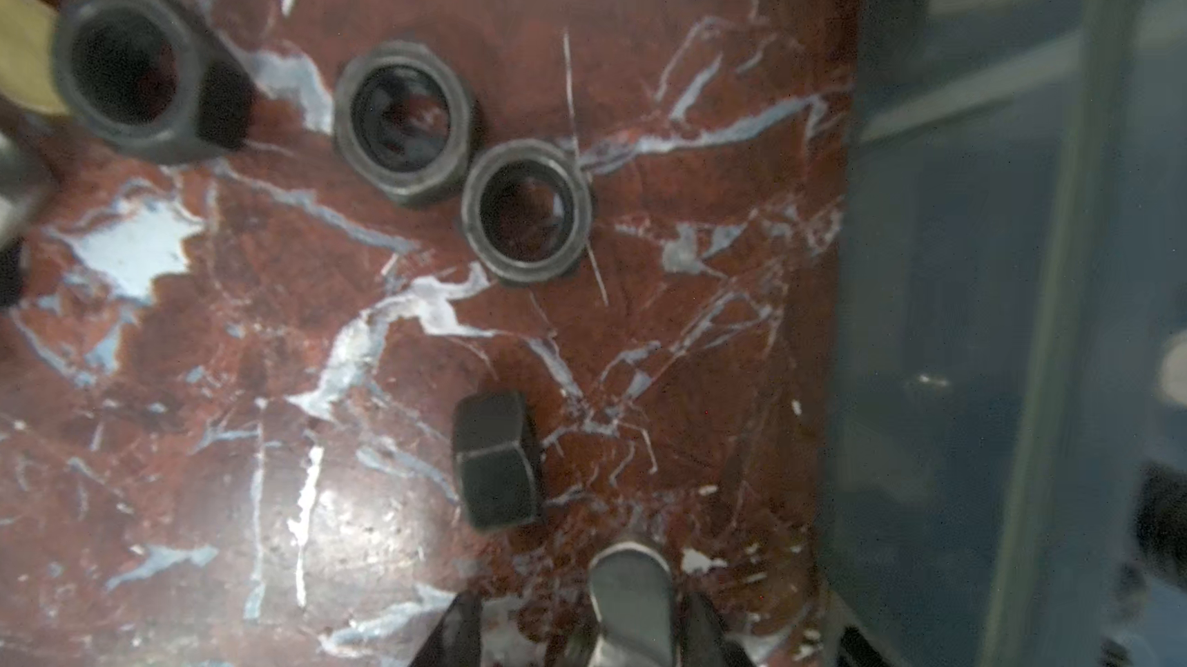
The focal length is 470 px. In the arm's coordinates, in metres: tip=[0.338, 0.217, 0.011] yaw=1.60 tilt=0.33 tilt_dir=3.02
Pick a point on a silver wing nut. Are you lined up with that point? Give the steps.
Silver wing nut: at (628, 610)
Where the gripper would land: (582, 609)
Error right in the image ~ 0.009 m
Error up in the image ~ 0.005 m
Image right, in the arm's axes = (cos(yaw), sin(yaw)) = (cos(1.60), sin(1.60)) = (-0.029, 1.000)
Image up, in the arm's axes = (-sin(yaw), cos(yaw)) = (-1.000, -0.029)
Move = error right * image right + error up * image up = 0.009 * (-0.029, 1.000) + 0.005 * (-1.000, -0.029) = (-0.005, 0.009) m
Goal = tip + move = (0.338, 0.217) + (-0.005, 0.009) = (0.333, 0.226) m
Length of the move = sqrt((-0.005)**2 + 0.009**2) = 0.010 m
Lined up (within 0.02 m)? 0.010 < 0.02, so yes
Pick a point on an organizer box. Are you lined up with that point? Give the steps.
Organizer box: at (934, 358)
Where the gripper would land: (582, 609)
Error right in the image ~ 0.048 m
Error up in the image ~ 0.053 m
Image right, in the arm's axes = (cos(yaw), sin(yaw)) = (cos(1.60), sin(1.60)) = (-0.029, 1.000)
Image up, in the arm's axes = (-sin(yaw), cos(yaw)) = (-1.000, -0.029)
Move = error right * image right + error up * image up = 0.048 * (-0.029, 1.000) + 0.053 * (-1.000, -0.029) = (-0.054, 0.046) m
Goal = tip + move = (0.338, 0.217) + (-0.054, 0.046) = (0.284, 0.263) m
Length of the move = sqrt((-0.054)**2 + 0.046**2) = 0.071 m
Lined up (within 0.02 m)? 0.071 >= 0.02, so no
